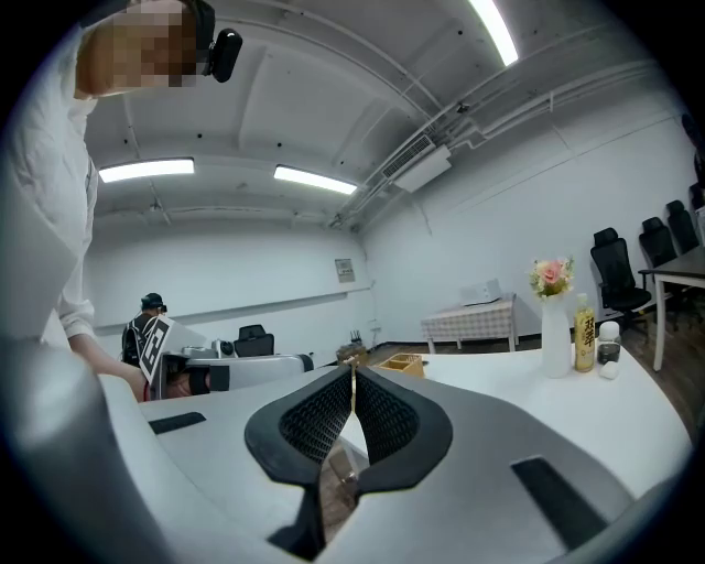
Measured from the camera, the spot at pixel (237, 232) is 98.6 inches away.
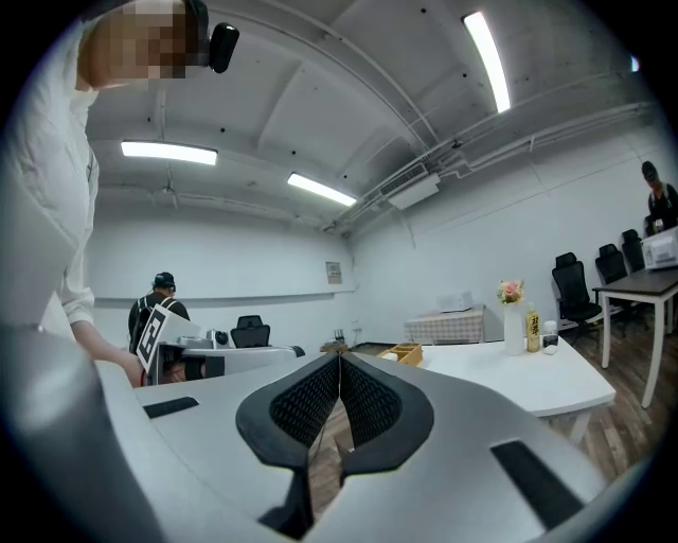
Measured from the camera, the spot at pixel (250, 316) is 71.9 inches away.
